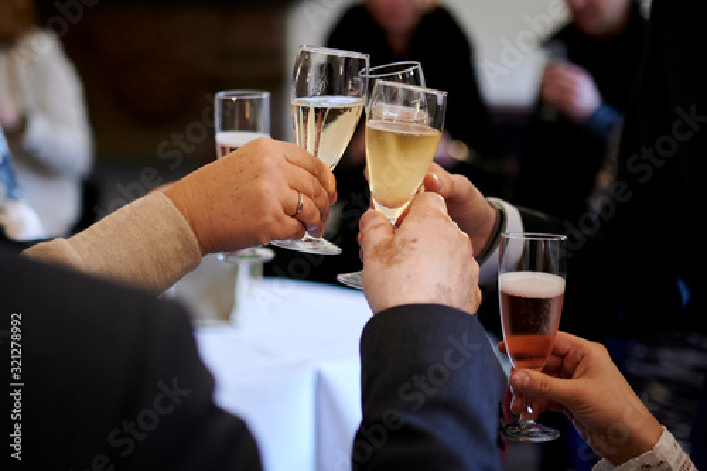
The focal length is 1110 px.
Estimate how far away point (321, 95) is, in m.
0.999
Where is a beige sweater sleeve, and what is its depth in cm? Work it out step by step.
Pixel: (130, 245)
Endpoints: (23, 253), (197, 241)
Span in the image = √((197 - 23)² + (253 - 241)²) = 174 px
Physical span ≈ 14.4 cm
Distance from the camera = focal length · physical span / span in the image = 1110 · 14.4 / 174 = 91.9 cm
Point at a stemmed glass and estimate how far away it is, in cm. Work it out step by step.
Pixel: (388, 75)
Endpoints: (348, 285), (402, 61)
Span in the image = √((402 - 348)² + (285 - 61)²) = 230 px
Physical span ≈ 21.0 cm
Distance from the camera = focal length · physical span / span in the image = 1110 · 21.0 / 230 = 101.3 cm
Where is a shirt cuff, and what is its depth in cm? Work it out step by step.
Pixel: (655, 457)
Endpoints: (593, 468), (685, 453)
Span in the image = √((685 - 593)² + (468 - 453)²) = 93 px
Physical span ≈ 7.6 cm
Distance from the camera = focal length · physical span / span in the image = 1110 · 7.6 / 93 = 90.7 cm
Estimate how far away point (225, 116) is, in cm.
121.5
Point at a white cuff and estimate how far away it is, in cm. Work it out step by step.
Pixel: (492, 258)
Endpoints: (485, 286), (512, 205)
Span in the image = √((512 - 485)² + (286 - 205)²) = 85 px
Physical span ≈ 8.9 cm
Distance from the camera = focal length · physical span / span in the image = 1110 · 8.9 / 85 = 116.2 cm
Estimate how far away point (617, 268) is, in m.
1.292
